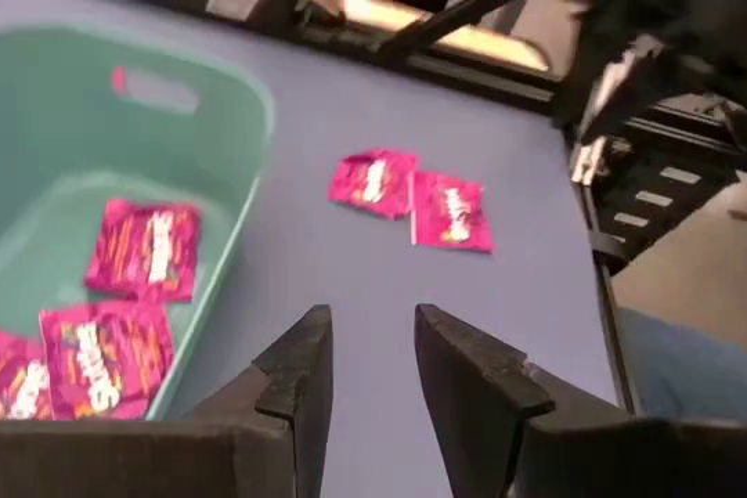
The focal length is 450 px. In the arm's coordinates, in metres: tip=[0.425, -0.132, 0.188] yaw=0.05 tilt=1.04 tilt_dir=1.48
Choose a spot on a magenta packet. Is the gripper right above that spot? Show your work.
Magenta packet: at (143, 262)
Going straight down, the gripper lands at: (271, 492)
Gap right in the picture ≈ -0.105 m
Gap up in the picture ≈ 0.141 m
Picture right, in the arm's axes = (cos(yaw), sin(yaw)) = (cos(0.05), sin(0.05)) = (0.999, 0.050)
Picture up, in the arm's axes = (-sin(yaw), cos(yaw)) = (-0.050, 0.999)
Move = gap right × picture right + gap up × picture up = -0.105 × (0.999, 0.050) + 0.141 × (-0.050, 0.999) = (-0.112, 0.136) m
Goal = tip + move = (0.425, -0.132) + (-0.112, 0.136) = (0.313, 0.004) m
Length of the move = √((-0.112)² + 0.136²) = 0.176 m
Lined up (within 0.02 m)? 0.176 ≥ 0.02, so no
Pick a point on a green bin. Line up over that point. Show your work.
Green bin: at (24, 143)
Going straight down, the gripper lands at: (271, 492)
Gap right in the picture ≈ -0.199 m
Gap up in the picture ≈ 0.204 m
Picture right, in the arm's axes = (cos(yaw), sin(yaw)) = (cos(0.05), sin(0.05)) = (0.999, 0.050)
Picture up, in the arm's axes = (-sin(yaw), cos(yaw)) = (-0.050, 0.999)
Move = gap right × picture right + gap up × picture up = -0.199 × (0.999, 0.050) + 0.204 × (-0.050, 0.999) = (-0.209, 0.194) m
Goal = tip + move = (0.425, -0.132) + (-0.209, 0.194) = (0.216, 0.062) m
Length of the move = √((-0.209)² + 0.194²) = 0.285 m
Already lined up (within 0.02 m)? 0.285 ≥ 0.02, so no
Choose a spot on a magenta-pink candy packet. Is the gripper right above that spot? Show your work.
Magenta-pink candy packet: at (371, 180)
Going straight down, the gripper lands at: (271, 492)
Gap right in the picture ≈ 0.069 m
Gap up in the picture ≈ 0.263 m
Picture right, in the arm's axes = (cos(yaw), sin(yaw)) = (cos(0.05), sin(0.05)) = (0.999, 0.050)
Picture up, in the arm's axes = (-sin(yaw), cos(yaw)) = (-0.050, 0.999)
Move = gap right × picture right + gap up × picture up = 0.069 × (0.999, 0.050) + 0.263 × (-0.050, 0.999) = (0.056, 0.266) m
Goal = tip + move = (0.425, -0.132) + (0.056, 0.266) = (0.481, 0.134) m
Length of the move = √(0.056² + 0.266²) = 0.272 m
Lined up (within 0.02 m)? 0.272 ≥ 0.02, so no
